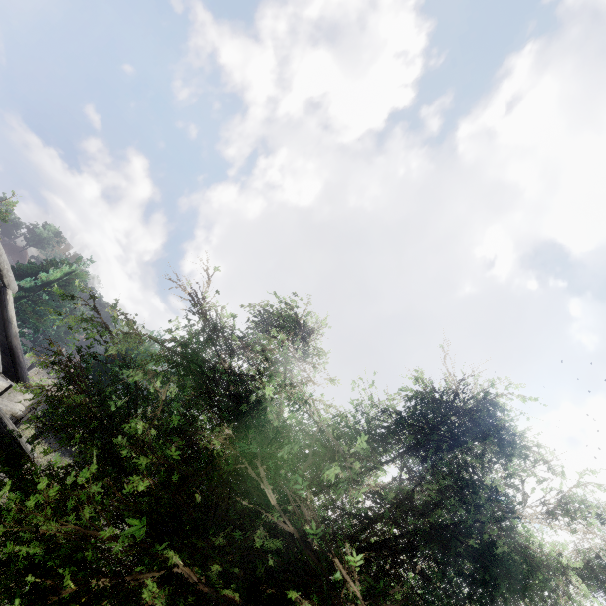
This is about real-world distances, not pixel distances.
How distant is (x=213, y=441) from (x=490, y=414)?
10.6ft

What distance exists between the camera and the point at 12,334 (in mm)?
13407

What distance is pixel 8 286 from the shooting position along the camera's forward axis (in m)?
13.9

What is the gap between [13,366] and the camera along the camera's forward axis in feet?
42.9

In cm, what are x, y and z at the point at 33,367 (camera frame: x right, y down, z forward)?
(-2848, 687, 3415)

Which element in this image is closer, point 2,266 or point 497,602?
point 497,602

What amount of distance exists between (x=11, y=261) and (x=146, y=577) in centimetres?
10730

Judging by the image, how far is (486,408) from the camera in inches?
142

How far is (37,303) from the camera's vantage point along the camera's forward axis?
26.8 meters

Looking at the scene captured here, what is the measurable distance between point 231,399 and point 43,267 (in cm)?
3324

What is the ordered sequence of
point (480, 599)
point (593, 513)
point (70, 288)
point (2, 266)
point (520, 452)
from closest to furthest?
point (593, 513), point (480, 599), point (520, 452), point (2, 266), point (70, 288)

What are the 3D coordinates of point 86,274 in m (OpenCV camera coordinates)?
(-19.72, -2.61, 29.42)

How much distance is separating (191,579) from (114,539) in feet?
1.63

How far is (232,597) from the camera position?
42.0 inches

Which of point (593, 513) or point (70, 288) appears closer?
point (593, 513)

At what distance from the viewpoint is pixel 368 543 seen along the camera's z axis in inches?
135

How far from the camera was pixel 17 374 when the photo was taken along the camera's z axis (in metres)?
13.0

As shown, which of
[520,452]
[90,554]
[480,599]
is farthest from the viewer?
[520,452]

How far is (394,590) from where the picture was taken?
4.00 feet

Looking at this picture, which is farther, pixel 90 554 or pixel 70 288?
pixel 70 288

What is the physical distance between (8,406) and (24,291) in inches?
852

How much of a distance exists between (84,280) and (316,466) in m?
32.3

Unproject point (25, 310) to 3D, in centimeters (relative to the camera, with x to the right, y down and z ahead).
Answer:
(-2248, 67, 2625)
